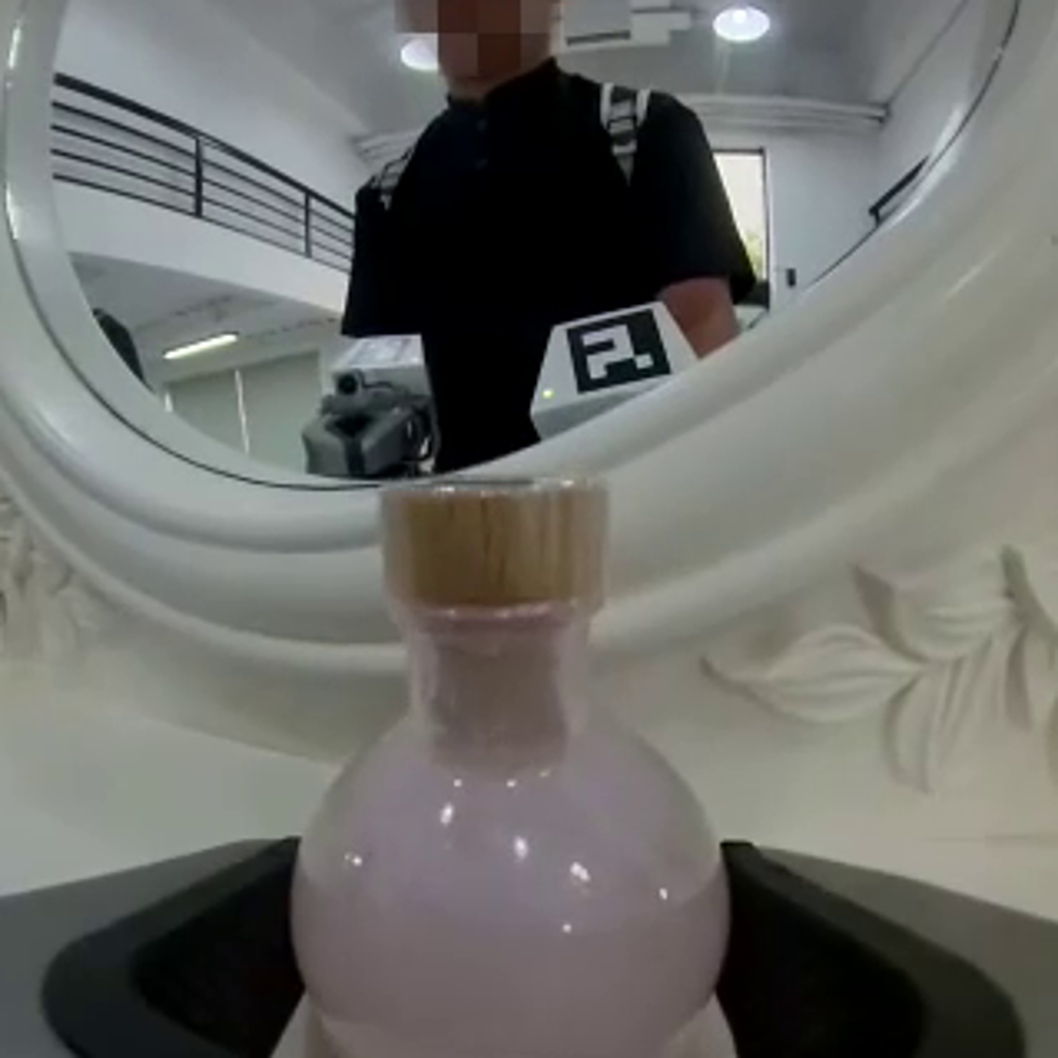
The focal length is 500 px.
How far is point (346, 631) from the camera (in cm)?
12.1
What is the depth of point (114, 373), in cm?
17.3
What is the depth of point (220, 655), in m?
0.143
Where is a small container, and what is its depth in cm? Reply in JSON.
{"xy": [512, 910], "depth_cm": 5.3}
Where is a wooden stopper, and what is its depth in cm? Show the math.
Location: (489, 545)
Opposite edges: (494, 482), (494, 608)
Size in pixels = 608 - 482 = 126 px
Real size ≈ 1.4 cm
Distance from the camera = focal length * real size / size in pixels = 500 * 1.4 / 126 = 5.6 cm
